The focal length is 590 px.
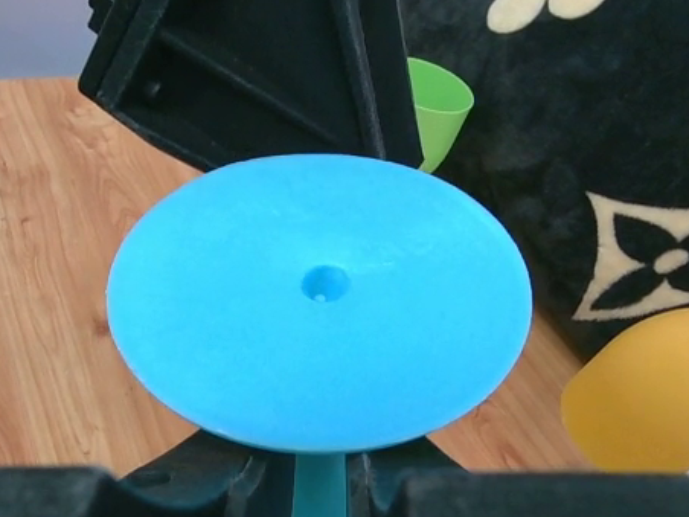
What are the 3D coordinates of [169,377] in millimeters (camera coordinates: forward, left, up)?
(89, 27, -18)

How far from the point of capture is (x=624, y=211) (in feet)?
1.494

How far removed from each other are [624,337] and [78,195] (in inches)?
17.71

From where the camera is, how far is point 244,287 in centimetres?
10.4

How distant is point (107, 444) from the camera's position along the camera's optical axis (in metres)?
0.373

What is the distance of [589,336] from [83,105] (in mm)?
542

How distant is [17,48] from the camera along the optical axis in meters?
0.662

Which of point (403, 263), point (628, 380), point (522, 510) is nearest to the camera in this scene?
point (522, 510)

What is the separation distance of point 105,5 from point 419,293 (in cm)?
10.7

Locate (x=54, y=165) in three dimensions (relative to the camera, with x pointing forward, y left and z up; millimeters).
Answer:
(545, 265, 85)

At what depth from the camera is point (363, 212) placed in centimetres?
11.9

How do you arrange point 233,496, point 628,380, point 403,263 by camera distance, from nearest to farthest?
point 233,496 → point 403,263 → point 628,380

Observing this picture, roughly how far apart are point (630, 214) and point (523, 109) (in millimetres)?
121

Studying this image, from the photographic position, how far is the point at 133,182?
55.6cm

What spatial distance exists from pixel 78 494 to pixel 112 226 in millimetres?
512

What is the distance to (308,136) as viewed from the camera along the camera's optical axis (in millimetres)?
149

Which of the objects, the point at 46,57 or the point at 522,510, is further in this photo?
the point at 46,57

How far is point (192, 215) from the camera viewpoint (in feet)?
0.377

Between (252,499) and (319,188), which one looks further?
(319,188)

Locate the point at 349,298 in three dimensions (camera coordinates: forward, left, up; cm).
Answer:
(10.4, -0.1, -0.7)

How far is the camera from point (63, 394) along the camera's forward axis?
390mm

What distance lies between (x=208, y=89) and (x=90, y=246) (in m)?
0.385

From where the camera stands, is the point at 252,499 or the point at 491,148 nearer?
the point at 252,499
